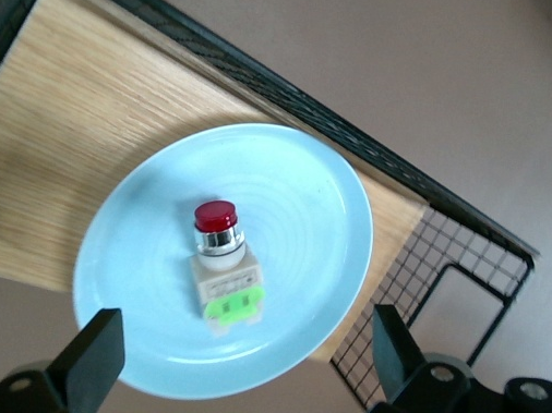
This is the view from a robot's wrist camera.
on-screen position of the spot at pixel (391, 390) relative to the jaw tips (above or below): Below.
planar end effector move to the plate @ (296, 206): 22 mm right, 20 mm up.
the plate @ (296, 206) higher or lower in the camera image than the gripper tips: Higher.
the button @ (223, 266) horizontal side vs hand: Left.
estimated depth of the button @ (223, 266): 238 mm.
